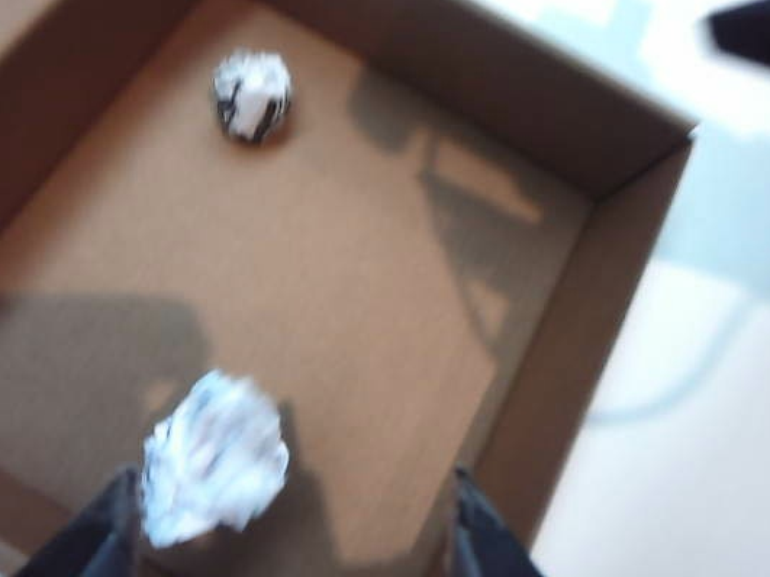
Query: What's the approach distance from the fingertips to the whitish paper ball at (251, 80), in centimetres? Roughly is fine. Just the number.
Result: 17
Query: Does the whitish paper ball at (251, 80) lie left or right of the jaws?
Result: left
